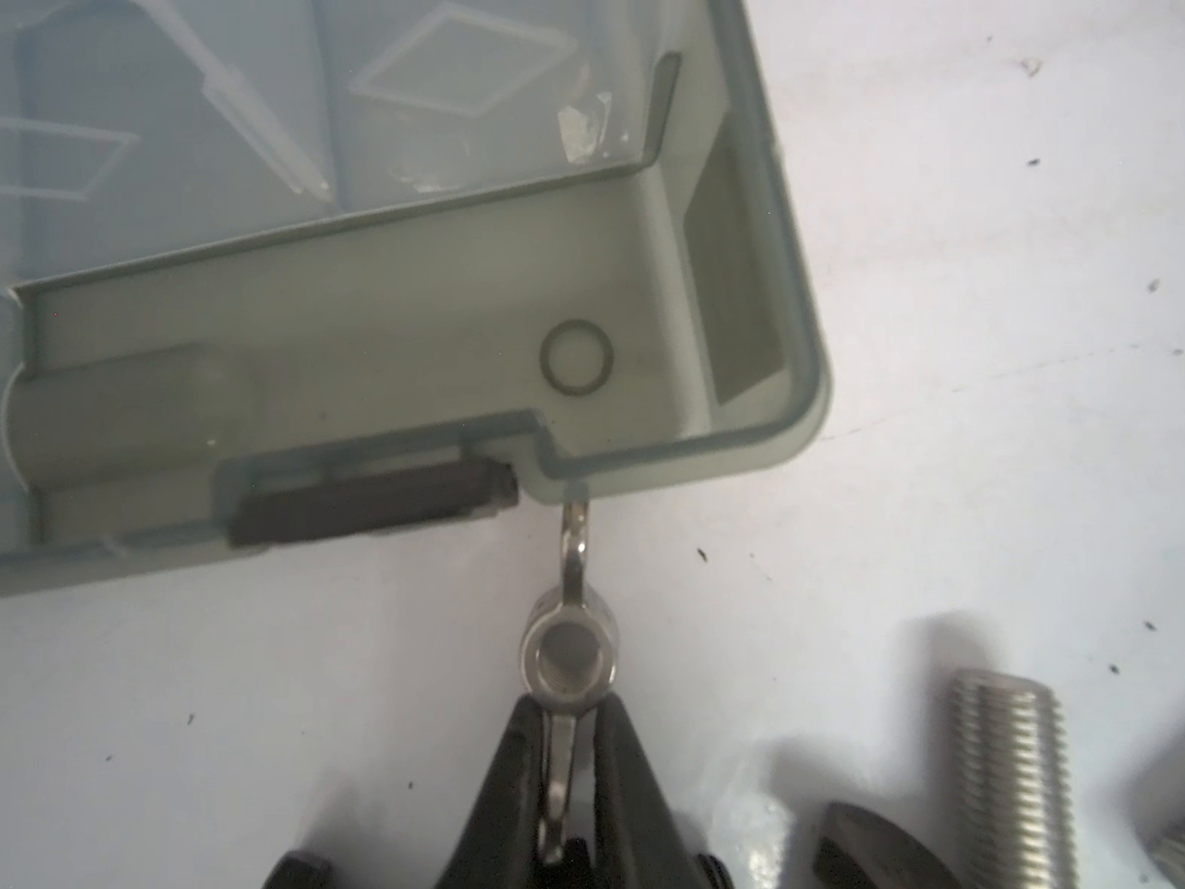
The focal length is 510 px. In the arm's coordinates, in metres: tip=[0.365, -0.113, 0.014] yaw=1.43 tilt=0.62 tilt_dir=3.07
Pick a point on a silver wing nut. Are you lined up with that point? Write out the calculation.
Silver wing nut: pixel (568, 651)
Where the gripper would land if lowered straight down: (566, 731)
Gap right in the picture ≈ 0.000 m
Gap up in the picture ≈ 0.014 m
Picture right, in the arm's axes = (cos(yaw), sin(yaw)) = (cos(1.43), sin(1.43)) = (0.140, 0.990)
Picture up, in the arm's axes = (-sin(yaw), cos(yaw)) = (-0.990, 0.140)
Move = gap right * picture right + gap up * picture up = 0.000 * (0.140, 0.990) + 0.014 * (-0.990, 0.140) = (-0.014, 0.002) m
New position = tip + move = (0.365, -0.113) + (-0.014, 0.002) = (0.351, -0.111) m
Distance to move = sqrt((-0.014)^2 + 0.002^2) = 0.014 m
Lined up (within 0.02 m)? 0.014 < 0.02, so yes
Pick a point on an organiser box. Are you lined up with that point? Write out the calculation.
Organiser box: pixel (804, 373)
Where the gripper would land if lowered straight down: (566, 731)
Gap right in the picture ≈ 0.030 m
Gap up in the picture ≈ 0.052 m
Picture right, in the arm's axes = (cos(yaw), sin(yaw)) = (cos(1.43), sin(1.43)) = (0.140, 0.990)
Picture up, in the arm's axes = (-sin(yaw), cos(yaw)) = (-0.990, 0.140)
Move = gap right * picture right + gap up * picture up = 0.030 * (0.140, 0.990) + 0.052 * (-0.990, 0.140) = (-0.047, 0.037) m
New position = tip + move = (0.365, -0.113) + (-0.047, 0.037) = (0.318, -0.076) m
Distance to move = sqrt((-0.047)^2 + 0.037^2) = 0.060 m
Lined up (within 0.02 m)? 0.060 >= 0.02, so no
